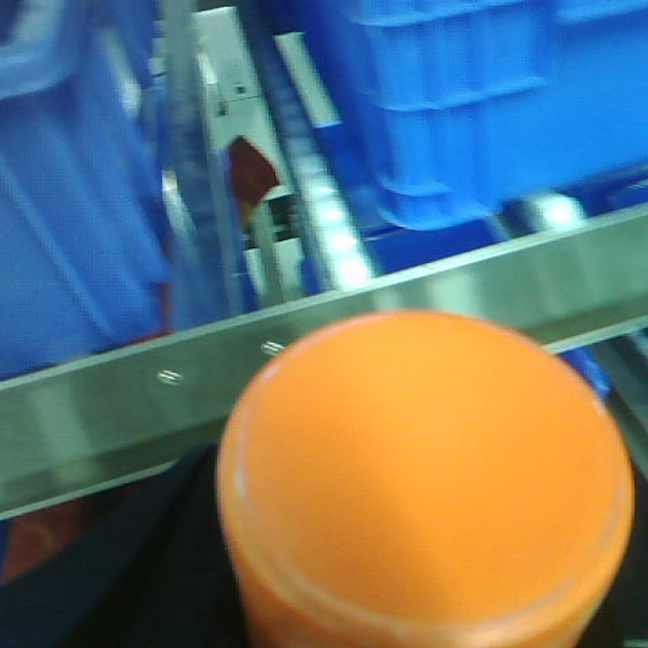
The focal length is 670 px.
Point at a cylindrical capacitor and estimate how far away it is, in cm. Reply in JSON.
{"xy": [425, 471], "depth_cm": 7.6}
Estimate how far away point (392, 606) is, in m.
0.065
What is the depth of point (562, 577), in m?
0.067
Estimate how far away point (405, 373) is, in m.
0.085
